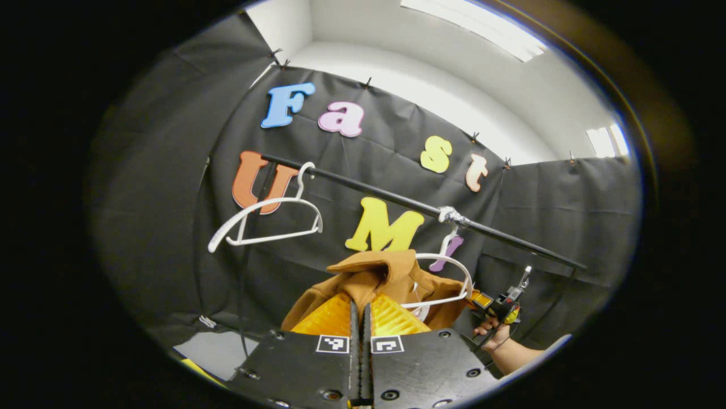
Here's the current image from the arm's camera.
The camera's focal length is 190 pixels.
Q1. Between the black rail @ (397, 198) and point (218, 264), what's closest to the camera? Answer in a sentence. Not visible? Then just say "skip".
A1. The nearer one is the black rail @ (397, 198).

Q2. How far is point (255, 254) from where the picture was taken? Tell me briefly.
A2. Around 709 millimetres.

